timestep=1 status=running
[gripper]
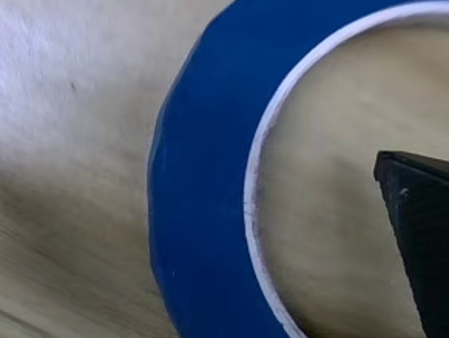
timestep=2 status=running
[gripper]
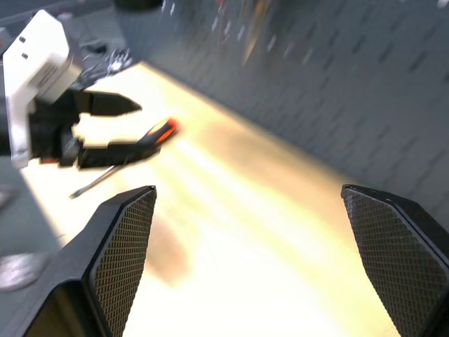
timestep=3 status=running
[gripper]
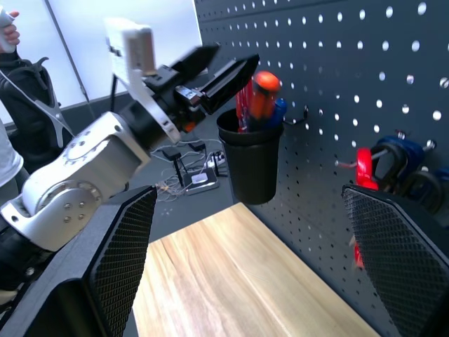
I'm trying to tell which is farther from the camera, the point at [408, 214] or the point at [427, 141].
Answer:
point at [427, 141]
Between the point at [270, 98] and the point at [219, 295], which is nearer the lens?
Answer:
point at [270, 98]
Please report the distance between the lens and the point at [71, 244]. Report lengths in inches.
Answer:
2.6
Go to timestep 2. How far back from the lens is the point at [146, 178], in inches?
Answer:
15.1
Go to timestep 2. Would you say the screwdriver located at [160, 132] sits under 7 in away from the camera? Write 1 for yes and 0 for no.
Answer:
0
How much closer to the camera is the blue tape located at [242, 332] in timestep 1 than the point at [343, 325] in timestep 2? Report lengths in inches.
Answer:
4.9
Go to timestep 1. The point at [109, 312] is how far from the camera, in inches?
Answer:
4.7
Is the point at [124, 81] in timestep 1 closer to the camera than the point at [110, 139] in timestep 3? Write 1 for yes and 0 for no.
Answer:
1
